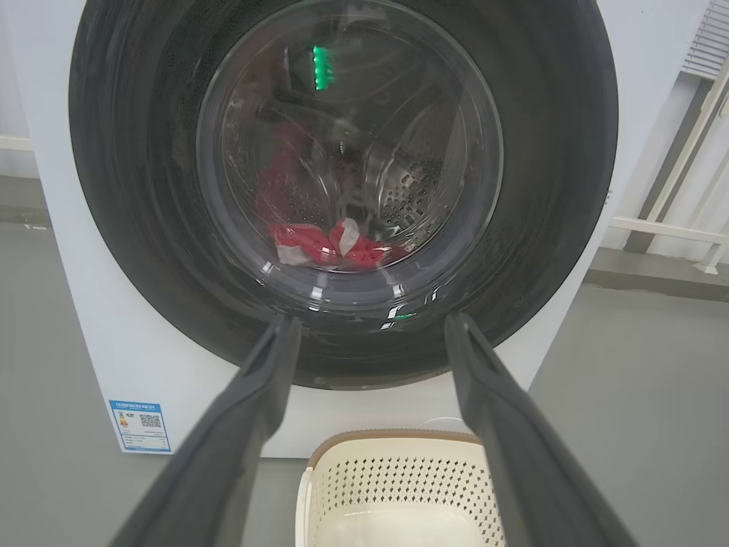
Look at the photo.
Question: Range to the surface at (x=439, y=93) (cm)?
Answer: Around 35.8 centimetres.

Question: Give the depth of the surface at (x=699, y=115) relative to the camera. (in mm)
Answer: Around 1069 millimetres.

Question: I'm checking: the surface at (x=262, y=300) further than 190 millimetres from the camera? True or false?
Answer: True.

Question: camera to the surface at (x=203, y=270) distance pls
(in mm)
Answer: Around 385 millimetres.

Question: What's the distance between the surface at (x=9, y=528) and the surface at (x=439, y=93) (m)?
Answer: Around 0.740 metres.

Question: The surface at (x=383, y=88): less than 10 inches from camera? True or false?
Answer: False.

